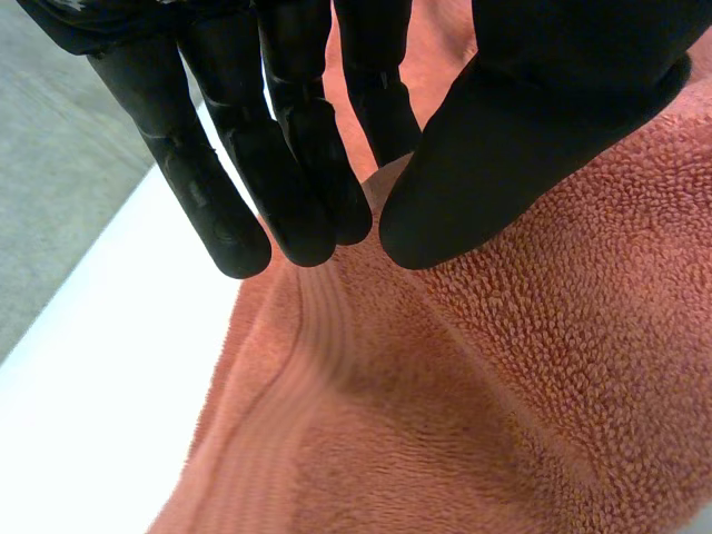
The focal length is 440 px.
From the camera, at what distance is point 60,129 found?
0.56 meters

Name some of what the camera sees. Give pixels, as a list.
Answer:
- towel (501,389)

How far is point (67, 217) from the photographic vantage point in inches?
22.69

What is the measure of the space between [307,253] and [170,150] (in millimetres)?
45

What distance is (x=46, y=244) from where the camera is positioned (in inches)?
22.24

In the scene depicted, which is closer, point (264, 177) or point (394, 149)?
point (264, 177)

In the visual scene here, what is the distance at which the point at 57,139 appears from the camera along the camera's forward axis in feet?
1.82

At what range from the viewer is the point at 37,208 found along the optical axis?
0.55 meters

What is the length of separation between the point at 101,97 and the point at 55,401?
1.330 feet

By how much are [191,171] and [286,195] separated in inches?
1.00

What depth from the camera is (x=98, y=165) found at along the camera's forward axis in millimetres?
592

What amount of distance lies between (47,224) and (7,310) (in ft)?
0.39

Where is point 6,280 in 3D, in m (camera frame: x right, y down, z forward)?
(-0.440, 0.013, 0.543)

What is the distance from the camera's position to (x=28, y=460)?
0.36 metres

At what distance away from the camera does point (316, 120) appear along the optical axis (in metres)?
0.13

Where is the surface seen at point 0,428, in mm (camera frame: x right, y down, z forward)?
(-345, 153, 420)

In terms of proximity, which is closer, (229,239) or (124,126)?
(229,239)

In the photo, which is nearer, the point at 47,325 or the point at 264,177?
the point at 264,177
